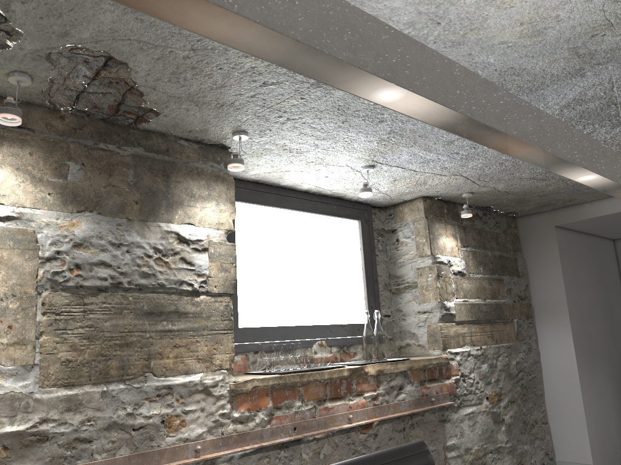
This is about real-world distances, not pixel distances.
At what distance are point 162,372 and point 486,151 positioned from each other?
1963 millimetres

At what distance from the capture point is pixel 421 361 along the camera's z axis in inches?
128

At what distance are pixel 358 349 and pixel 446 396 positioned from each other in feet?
2.02

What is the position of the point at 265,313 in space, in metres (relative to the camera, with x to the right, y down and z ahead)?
(-0.26, 0.46, 3.04)

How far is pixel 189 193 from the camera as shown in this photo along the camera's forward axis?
7.86ft

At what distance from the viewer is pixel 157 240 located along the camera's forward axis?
7.33 feet

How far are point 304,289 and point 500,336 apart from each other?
1667mm

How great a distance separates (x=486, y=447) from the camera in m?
3.58

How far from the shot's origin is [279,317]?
3.11 meters

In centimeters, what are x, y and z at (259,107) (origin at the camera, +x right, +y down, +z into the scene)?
(-21, -50, 217)

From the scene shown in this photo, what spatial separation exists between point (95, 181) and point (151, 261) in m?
0.38

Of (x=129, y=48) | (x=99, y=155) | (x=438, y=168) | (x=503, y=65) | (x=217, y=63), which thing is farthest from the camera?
(x=438, y=168)

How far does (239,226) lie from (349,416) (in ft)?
3.89

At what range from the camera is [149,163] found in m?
2.29

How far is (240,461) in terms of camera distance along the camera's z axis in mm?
2294

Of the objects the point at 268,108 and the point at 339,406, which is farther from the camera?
the point at 339,406

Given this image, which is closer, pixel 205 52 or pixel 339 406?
pixel 205 52

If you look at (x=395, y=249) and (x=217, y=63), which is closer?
(x=217, y=63)

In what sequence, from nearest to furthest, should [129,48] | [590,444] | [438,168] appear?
[129,48] → [438,168] → [590,444]

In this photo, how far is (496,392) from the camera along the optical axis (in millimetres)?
3807

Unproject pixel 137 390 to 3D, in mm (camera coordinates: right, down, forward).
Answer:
(-663, 608, 2060)

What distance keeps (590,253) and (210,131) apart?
3.89 meters

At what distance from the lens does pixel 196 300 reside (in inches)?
90.9
